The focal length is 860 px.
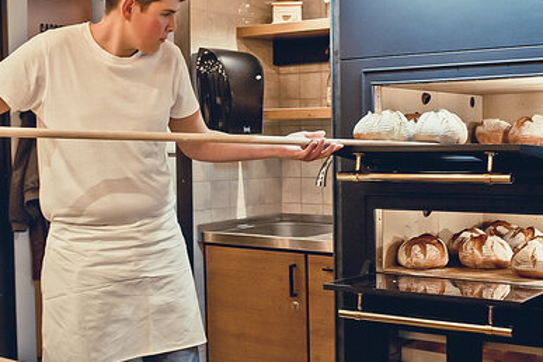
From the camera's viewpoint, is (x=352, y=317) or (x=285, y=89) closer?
(x=352, y=317)

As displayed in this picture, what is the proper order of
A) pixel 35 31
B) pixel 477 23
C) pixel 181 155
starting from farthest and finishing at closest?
1. pixel 35 31
2. pixel 181 155
3. pixel 477 23

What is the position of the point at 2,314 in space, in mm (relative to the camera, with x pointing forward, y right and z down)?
(4759, -1466, 730)

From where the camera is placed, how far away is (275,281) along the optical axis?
12.1ft

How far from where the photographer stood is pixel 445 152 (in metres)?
2.44

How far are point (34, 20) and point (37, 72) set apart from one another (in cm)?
296

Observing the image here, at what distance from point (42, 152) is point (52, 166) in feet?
0.19

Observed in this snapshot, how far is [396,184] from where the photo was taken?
2.93 meters

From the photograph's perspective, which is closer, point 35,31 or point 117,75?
point 117,75

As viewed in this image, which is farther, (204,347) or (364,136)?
(204,347)

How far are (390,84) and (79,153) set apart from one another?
124 centimetres

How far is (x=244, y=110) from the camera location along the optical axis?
12.4ft

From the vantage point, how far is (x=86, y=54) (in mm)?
2201

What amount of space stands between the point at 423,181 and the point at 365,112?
13.6 inches

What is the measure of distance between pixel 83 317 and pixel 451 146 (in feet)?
3.61

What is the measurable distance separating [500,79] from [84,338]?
4.92ft

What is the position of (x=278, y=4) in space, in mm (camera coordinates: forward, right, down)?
(4119, 34, -845)

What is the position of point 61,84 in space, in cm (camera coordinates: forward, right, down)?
(218, -53, -24)

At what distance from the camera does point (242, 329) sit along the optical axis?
3.83 m

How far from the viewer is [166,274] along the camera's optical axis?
2.27 meters

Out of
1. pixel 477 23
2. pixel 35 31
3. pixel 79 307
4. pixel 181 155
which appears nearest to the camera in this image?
pixel 79 307

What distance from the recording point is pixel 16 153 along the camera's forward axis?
4514 millimetres

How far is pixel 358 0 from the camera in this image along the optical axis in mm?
3036
